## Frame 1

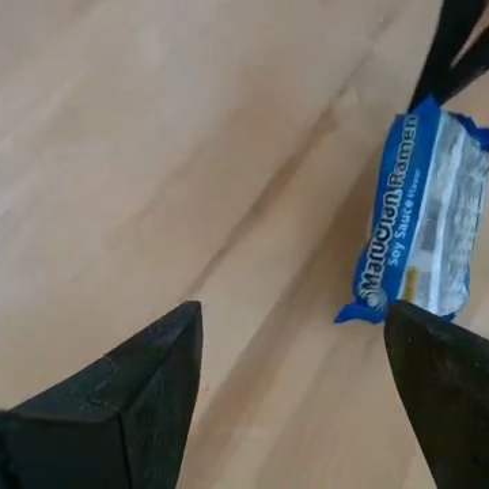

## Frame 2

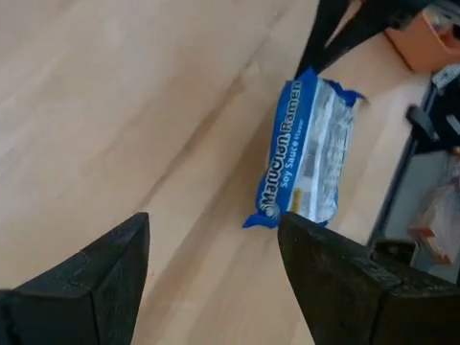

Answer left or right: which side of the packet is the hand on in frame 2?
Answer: left
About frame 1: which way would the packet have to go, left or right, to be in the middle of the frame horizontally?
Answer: left
